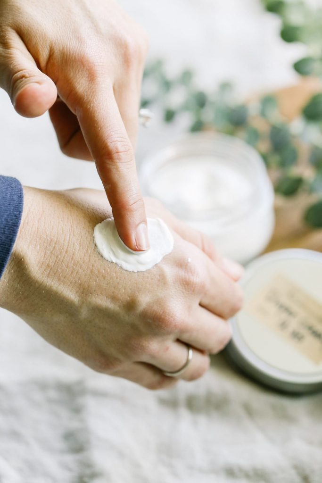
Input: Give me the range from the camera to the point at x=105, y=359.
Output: 37.5 cm
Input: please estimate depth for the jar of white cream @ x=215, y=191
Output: 48.6 cm
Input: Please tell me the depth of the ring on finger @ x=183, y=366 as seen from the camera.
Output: 38.9 cm
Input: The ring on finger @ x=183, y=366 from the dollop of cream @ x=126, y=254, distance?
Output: 7.6 cm
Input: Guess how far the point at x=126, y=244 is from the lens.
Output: 34.3 cm
